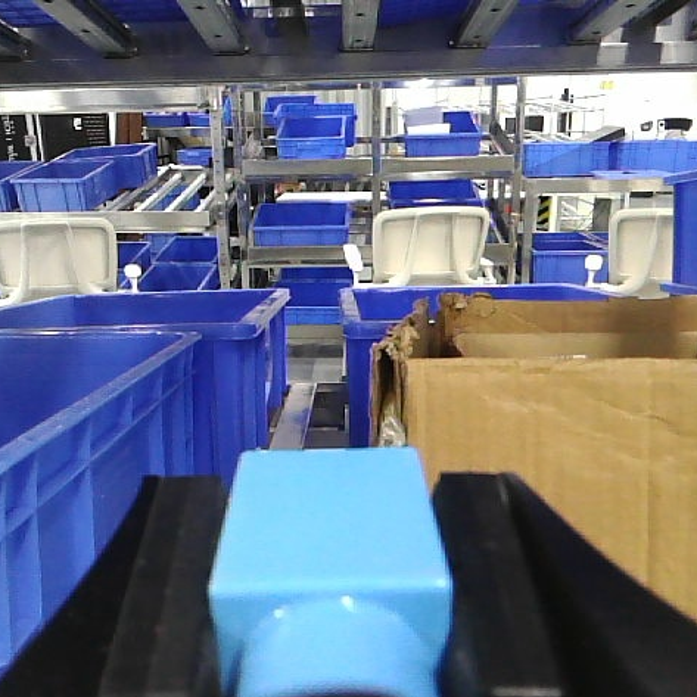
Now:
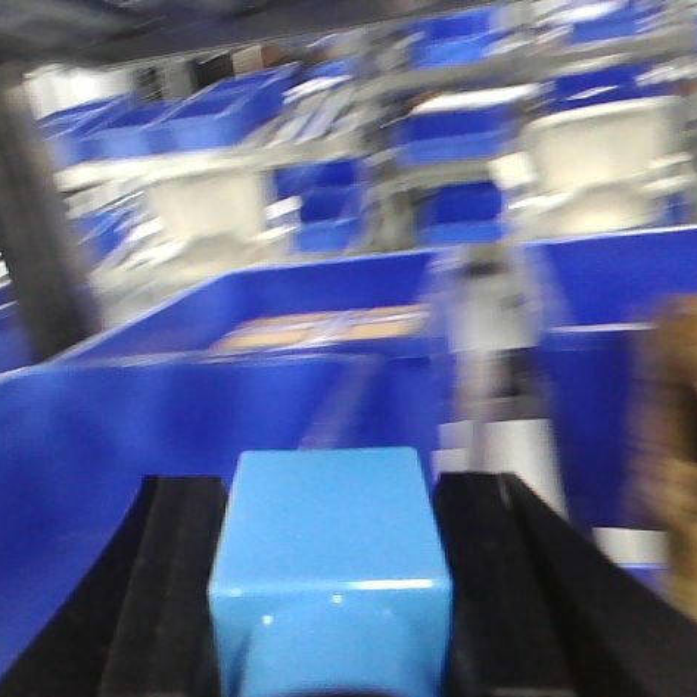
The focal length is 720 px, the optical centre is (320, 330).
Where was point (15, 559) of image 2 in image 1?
out of view
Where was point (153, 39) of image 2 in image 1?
[21, 67]
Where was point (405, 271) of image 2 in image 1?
[239, 305]
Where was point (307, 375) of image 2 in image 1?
[136, 348]
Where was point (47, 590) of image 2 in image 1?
out of view
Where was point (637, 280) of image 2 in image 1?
hidden
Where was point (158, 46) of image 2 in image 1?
[24, 74]
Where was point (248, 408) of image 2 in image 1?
[78, 378]
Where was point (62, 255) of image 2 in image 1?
out of view
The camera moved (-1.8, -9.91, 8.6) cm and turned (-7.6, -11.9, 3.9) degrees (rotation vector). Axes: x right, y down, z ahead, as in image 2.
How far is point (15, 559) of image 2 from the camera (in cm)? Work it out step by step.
Same point in image 1: out of view, so can't triangulate
Estimated depth: about 58.1 cm
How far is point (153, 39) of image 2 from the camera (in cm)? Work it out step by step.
Same point in image 1: (21, 67)
Lens distortion: small
With the camera's turn undone = (21, 67) rotated by (7.6, 11.9, -3.9) degrees = (153, -10)
Shift in y = -10 - 39 = -49 px
Pixels from centre = -10 - 330 = -340 px
Depth = (focal length * move down - pixels from centre * move ahead) / shift = (720 * (-9.91) - (-340) * 8.6) / (-49) = (-7135.2 - (-2924)) / (-49) = -4211.2 / (-49) = 85.9 cm
